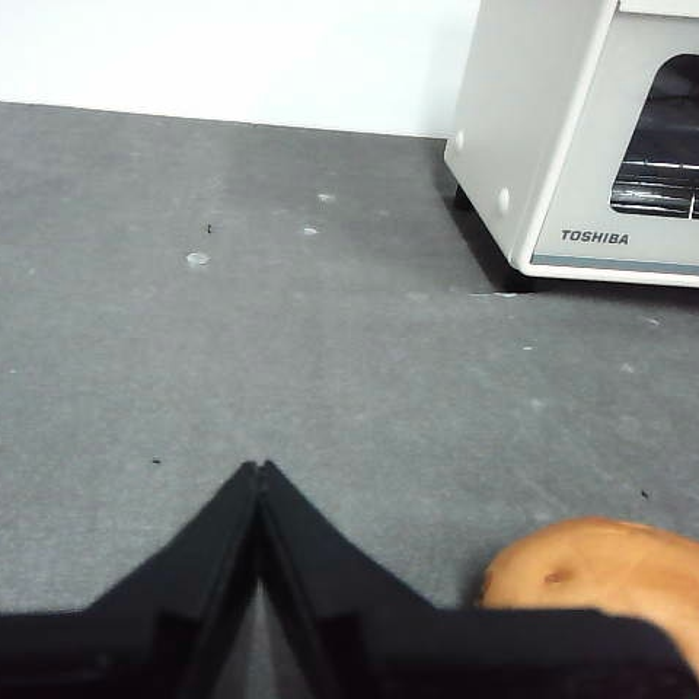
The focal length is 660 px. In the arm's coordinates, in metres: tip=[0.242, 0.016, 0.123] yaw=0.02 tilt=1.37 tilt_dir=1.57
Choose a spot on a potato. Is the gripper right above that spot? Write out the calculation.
Potato: at (610, 577)
Where the gripper would land: below the picture
Error right in the picture ≈ 0.108 m
Error up in the picture ≈ 0.041 m
Picture right, in the arm's axes = (cos(yaw), sin(yaw)) = (cos(0.02), sin(0.02)) = (1.000, 0.020)
Picture up, in the arm's axes = (-sin(yaw), cos(yaw)) = (-0.020, 1.000)
Move = error right × picture right + error up × picture up = 0.108 × (1.000, 0.020) + 0.041 × (-0.020, 1.000) = (0.107, 0.043) m
Goal = tip + move = (0.242, 0.016) + (0.107, 0.043) = (0.349, 0.059) m
Length of the move = √(0.107² + 0.043²) = 0.115 m
Lined up (within 0.02 m)? 0.115 ≥ 0.02, so no
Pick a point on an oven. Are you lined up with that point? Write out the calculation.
Oven: at (594, 131)
Where the gripper would land: below the picture
Error right in the picture ≈ 0.184 m
Error up in the picture ≈ 0.282 m
Picture right, in the arm's axes = (cos(yaw), sin(yaw)) = (cos(0.02), sin(0.02)) = (1.000, 0.020)
Picture up, in the arm's axes = (-sin(yaw), cos(yaw)) = (-0.020, 1.000)
Move = error right × picture right + error up × picture up = 0.184 × (1.000, 0.020) + 0.282 × (-0.020, 1.000) = (0.178, 0.286) m
Goal = tip + move = (0.242, 0.016) + (0.178, 0.286) = (0.420, 0.302) m
Length of the move = √(0.178² + 0.286²) = 0.337 m
Lined up (within 0.02 m)? 0.337 ≥ 0.02, so no
